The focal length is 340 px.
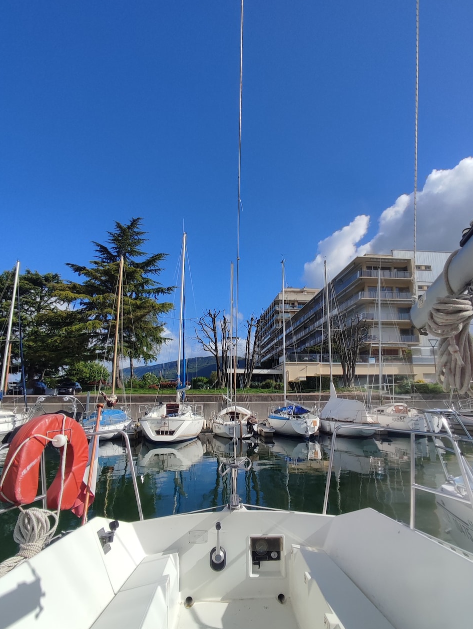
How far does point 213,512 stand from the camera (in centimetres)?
396

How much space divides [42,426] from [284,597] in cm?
288

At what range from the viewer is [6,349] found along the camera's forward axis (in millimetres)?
18617

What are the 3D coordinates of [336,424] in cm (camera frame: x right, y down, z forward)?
(113, 125, 372)

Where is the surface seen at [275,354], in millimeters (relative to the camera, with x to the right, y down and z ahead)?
(6101, 6247, 51657)

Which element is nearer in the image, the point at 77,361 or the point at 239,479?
the point at 239,479

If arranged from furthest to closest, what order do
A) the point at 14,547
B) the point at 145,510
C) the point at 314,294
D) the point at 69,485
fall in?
the point at 314,294
the point at 145,510
the point at 14,547
the point at 69,485

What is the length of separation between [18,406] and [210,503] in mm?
16359

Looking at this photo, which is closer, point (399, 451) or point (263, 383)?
point (399, 451)

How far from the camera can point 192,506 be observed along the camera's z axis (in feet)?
28.6

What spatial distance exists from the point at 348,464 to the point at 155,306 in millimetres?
18763

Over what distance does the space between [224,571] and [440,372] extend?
10.2 ft

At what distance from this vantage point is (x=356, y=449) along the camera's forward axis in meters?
16.3

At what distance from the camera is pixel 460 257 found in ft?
5.35

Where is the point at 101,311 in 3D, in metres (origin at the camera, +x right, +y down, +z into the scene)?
(-9.86, -0.17, 25.24)

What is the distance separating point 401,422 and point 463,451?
6922 mm

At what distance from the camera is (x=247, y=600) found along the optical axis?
3.33m

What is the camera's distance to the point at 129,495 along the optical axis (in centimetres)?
965

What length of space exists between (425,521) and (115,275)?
25.0m

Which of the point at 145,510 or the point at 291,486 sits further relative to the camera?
the point at 291,486

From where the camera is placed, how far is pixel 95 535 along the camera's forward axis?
300cm

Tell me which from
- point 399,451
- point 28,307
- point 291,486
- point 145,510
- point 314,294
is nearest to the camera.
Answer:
point 145,510

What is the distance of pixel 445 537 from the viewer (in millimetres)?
5740
